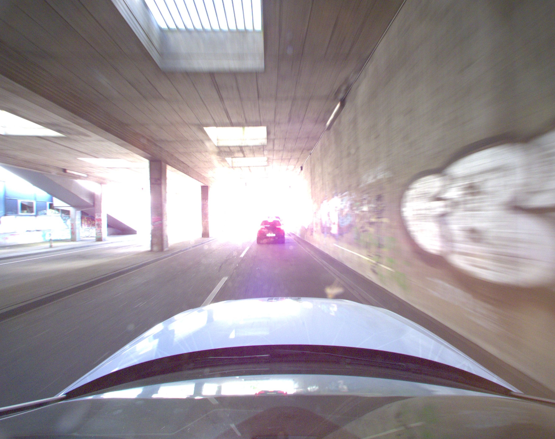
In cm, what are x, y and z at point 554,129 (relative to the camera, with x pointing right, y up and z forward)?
(217, 70, 165)

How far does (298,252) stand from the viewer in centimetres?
952

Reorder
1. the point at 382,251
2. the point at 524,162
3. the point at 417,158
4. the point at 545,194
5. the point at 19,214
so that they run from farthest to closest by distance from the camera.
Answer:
the point at 19,214 → the point at 382,251 → the point at 417,158 → the point at 524,162 → the point at 545,194

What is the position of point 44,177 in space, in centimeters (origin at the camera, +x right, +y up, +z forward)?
(-1455, 247, 1272)

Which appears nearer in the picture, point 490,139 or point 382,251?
point 490,139

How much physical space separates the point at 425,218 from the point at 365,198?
77.0 inches

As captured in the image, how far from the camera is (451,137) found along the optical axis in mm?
2568

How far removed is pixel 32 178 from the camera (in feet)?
41.8

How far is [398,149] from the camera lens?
3617 mm

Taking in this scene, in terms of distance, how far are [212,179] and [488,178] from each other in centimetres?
1704

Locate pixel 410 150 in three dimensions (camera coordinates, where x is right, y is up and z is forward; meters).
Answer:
(2.07, 1.06, 3.31)

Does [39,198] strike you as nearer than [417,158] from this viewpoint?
No

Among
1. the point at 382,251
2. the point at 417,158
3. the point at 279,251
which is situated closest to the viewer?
the point at 417,158

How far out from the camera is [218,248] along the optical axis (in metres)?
10.9

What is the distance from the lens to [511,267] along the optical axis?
1.96 metres

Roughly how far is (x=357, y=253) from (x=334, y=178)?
9.49 feet

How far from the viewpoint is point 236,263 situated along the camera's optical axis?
23.7ft

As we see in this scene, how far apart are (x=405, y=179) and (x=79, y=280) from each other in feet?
24.1

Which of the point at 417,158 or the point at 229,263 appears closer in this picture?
the point at 417,158

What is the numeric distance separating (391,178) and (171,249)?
391 inches

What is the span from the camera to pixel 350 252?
19.3 ft

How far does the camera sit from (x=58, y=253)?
1074cm

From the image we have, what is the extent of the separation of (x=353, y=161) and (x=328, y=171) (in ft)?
7.76
